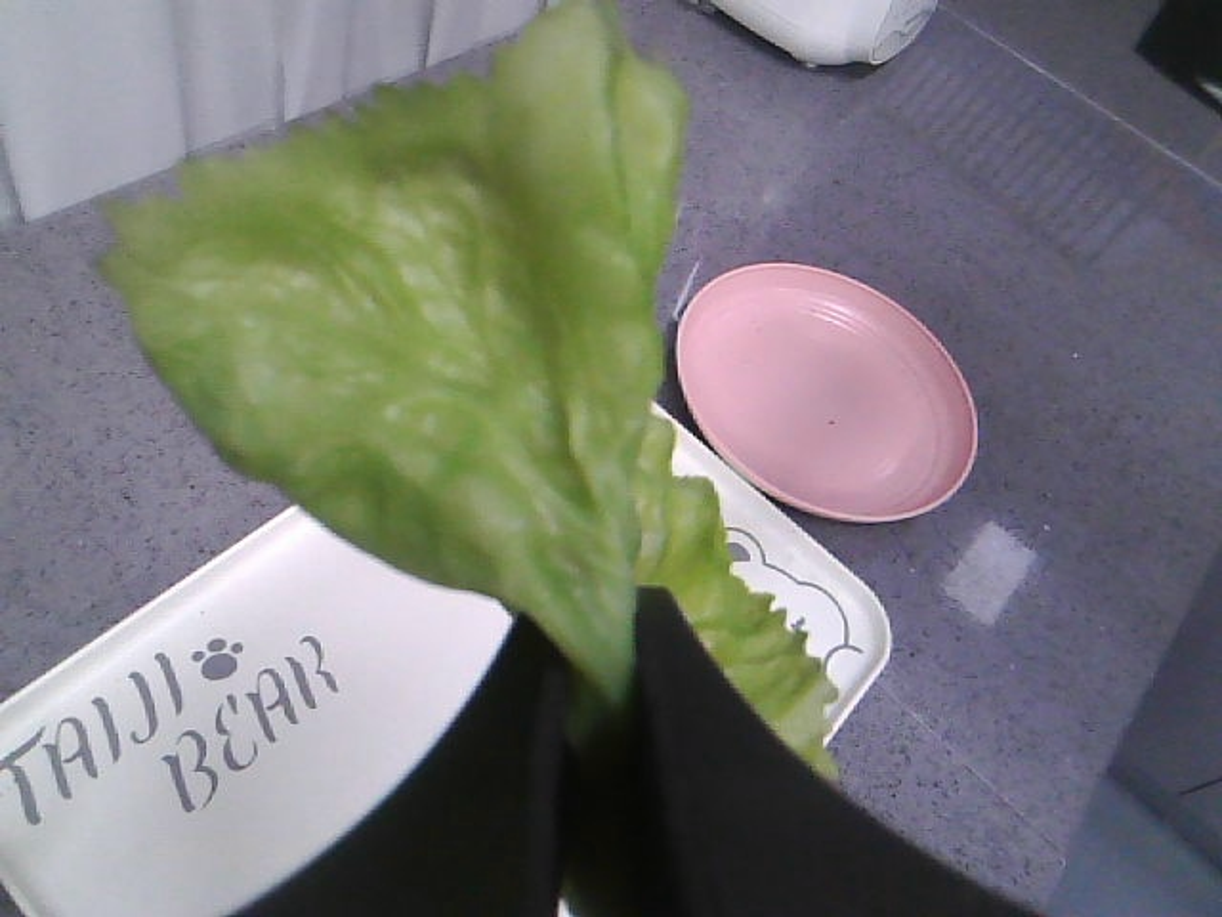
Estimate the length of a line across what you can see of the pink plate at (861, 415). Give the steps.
Actual size ≈ 19.7 cm
Endpoints: (686, 310), (964, 477)
Apparent size = √((964 - 686)² + (477 - 310)²) = 324 px
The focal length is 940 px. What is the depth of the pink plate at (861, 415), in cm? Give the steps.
Distance = focal length · actual size / apparent size = 940 · 19.7 / 324 = 57.2 cm
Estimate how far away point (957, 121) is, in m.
0.850
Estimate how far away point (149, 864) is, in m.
0.380
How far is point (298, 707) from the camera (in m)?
0.428
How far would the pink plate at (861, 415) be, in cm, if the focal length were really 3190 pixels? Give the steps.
Distance = focal length · actual size / apparent size = 3190 · 19.7 / 324 = 194.0 cm
